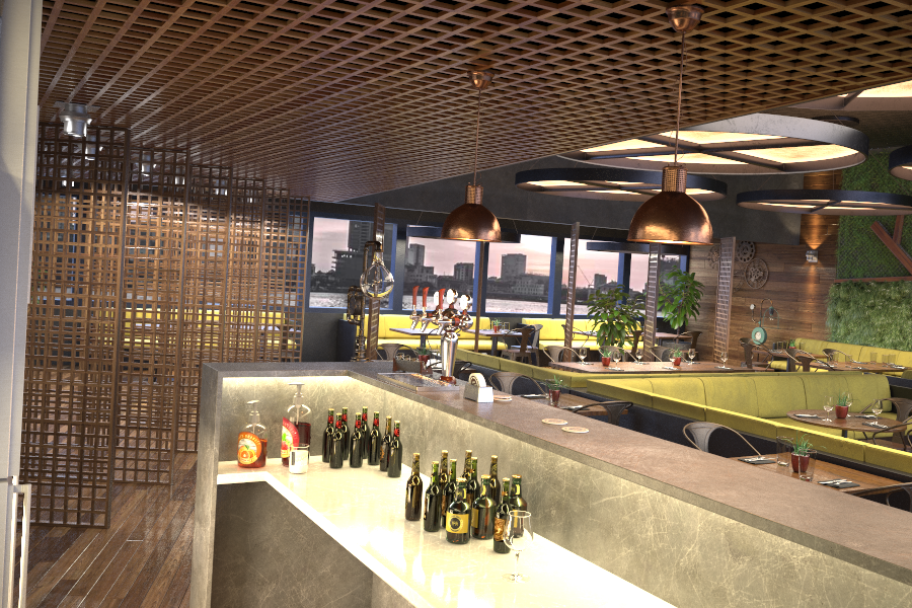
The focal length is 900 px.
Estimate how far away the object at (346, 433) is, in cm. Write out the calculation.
Edge pixels: (345, 407), (346, 459)
True size ≈ 25.6 cm
Size in pixels = √((346 − 345)² + (459 − 407)²) = 52 px
Depth = focal length × true size / size in pixels = 900 × 25.6 / 52 = 443.1 cm
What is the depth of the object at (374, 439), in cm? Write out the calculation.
Edge pixels: (377, 412), (372, 465)
True size ≈ 25.8 cm
Size in pixels = √((377 − 372)² + (465 − 412)²) = 53 px
Depth = focal length × true size / size in pixels = 900 × 25.8 / 53 = 438.1 cm
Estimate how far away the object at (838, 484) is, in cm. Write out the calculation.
Edge pixels: (817, 481), (860, 484)
True size ≈ 25.4 cm
Size in pixels = √((860 − 817)² + (484 − 481)²) = 43 px
Depth = focal length × true size / size in pixels = 900 × 25.4 / 43 = 531.6 cm
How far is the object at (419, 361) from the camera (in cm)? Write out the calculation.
Edge pixels: (393, 364), (431, 364)
True size ≈ 18.3 cm
Size in pixels = 431 − 393 = 38 px
Depth = focal length × true size / size in pixels = 900 × 18.3 / 38 = 433.4 cm
